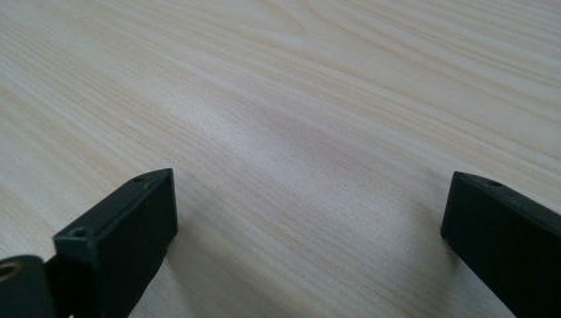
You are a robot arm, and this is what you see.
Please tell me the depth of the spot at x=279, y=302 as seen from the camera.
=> It's roughly 90 mm from the lens.
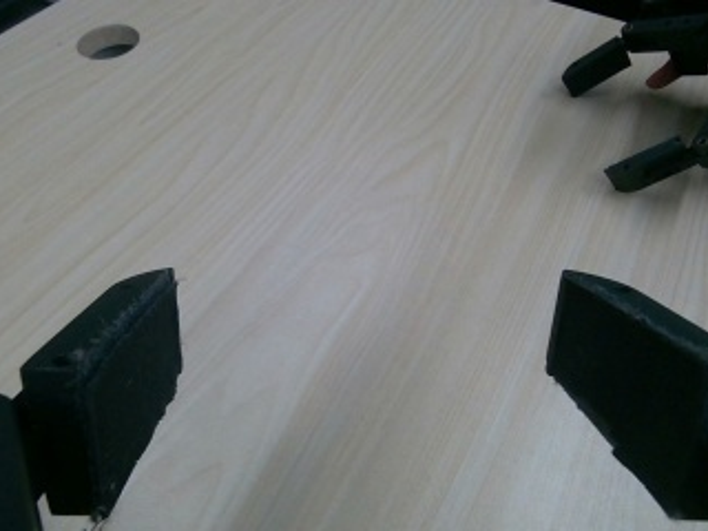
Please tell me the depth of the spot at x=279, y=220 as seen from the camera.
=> It's roughly 282 mm from the lens.
